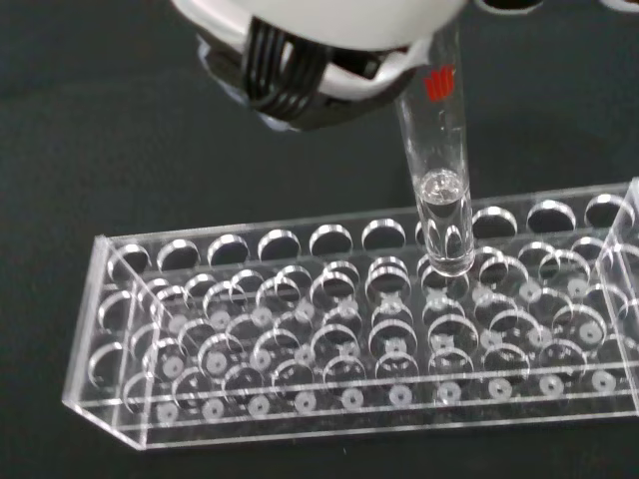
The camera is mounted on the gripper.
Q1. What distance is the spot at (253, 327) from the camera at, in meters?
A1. 0.331 meters

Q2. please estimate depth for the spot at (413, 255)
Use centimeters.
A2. 33.8 centimeters

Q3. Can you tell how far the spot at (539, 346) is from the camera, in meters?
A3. 0.305 meters

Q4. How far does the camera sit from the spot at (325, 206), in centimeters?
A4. 37.2 centimeters

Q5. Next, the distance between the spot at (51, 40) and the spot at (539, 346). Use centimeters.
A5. 43.5 centimeters

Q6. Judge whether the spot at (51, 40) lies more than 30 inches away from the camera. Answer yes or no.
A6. no

